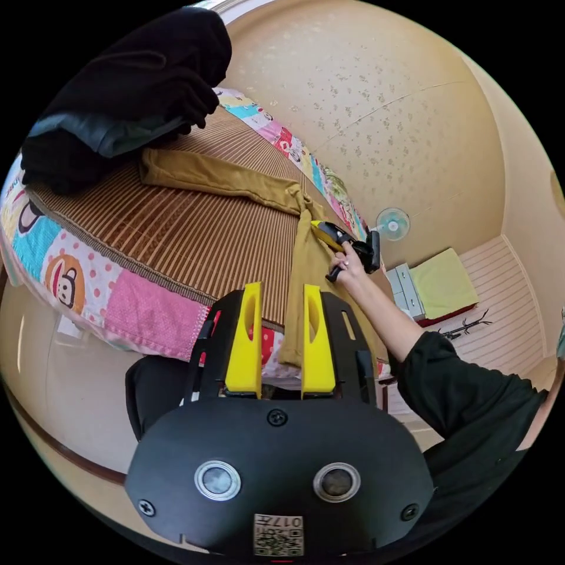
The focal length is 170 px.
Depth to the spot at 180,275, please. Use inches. 9.9
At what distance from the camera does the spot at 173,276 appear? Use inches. 9.5
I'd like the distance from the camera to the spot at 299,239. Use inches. 21.8
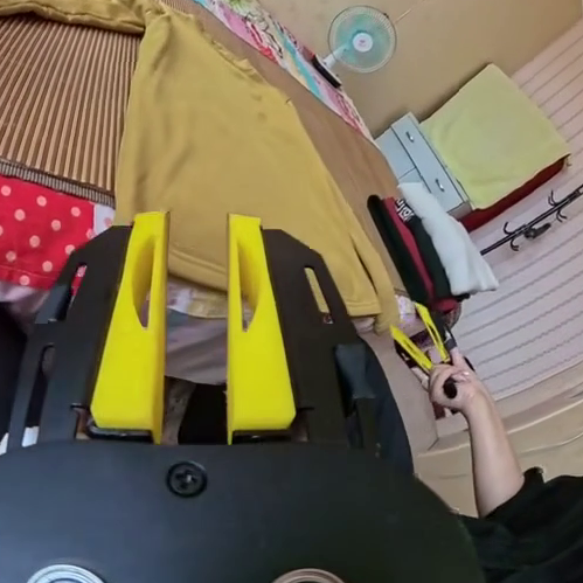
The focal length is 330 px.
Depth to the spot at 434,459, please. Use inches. 89.6
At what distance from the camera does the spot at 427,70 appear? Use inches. 103.2
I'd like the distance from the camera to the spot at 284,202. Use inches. 25.7
